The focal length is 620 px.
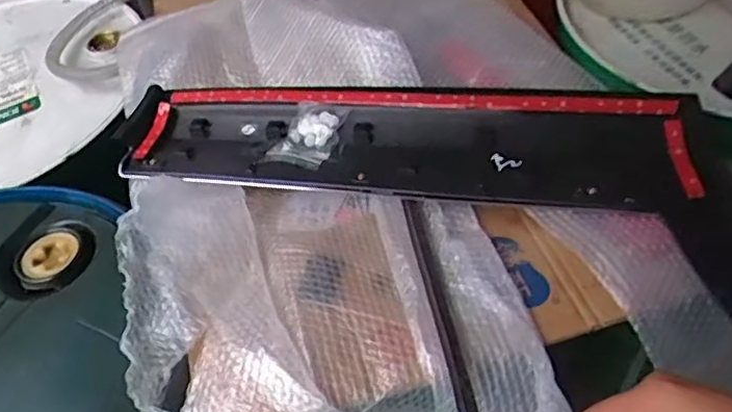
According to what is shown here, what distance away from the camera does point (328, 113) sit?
2.701ft

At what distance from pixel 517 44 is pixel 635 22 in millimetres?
169

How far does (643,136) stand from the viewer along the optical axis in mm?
746

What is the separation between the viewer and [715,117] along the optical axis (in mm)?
756

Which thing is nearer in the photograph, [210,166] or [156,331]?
[156,331]

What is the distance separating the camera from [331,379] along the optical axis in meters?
0.62

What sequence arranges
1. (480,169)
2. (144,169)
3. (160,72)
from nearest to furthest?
1. (480,169)
2. (144,169)
3. (160,72)

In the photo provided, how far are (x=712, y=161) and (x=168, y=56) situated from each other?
76.4 centimetres

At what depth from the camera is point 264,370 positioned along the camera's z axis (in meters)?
0.61

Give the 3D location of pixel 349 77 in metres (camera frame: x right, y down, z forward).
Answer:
(-0.022, -0.175, 0.849)

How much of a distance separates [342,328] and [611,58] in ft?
1.76

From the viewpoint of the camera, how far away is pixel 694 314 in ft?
2.07

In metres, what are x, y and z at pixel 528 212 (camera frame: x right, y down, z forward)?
(0.186, 0.008, 0.715)

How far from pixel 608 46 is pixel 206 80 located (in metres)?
0.59

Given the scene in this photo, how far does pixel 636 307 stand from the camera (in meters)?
0.63

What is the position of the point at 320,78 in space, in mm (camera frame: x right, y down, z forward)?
(-64, -180, 883)

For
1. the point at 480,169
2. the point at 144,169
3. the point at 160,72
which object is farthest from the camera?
the point at 160,72

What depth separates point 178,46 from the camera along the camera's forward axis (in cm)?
93.8

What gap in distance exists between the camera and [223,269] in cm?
71.2

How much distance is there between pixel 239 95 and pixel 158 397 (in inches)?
16.87

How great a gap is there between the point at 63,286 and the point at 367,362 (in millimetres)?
406

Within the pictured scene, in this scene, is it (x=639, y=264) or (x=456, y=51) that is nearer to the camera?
(x=639, y=264)

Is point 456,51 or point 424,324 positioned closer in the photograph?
point 424,324
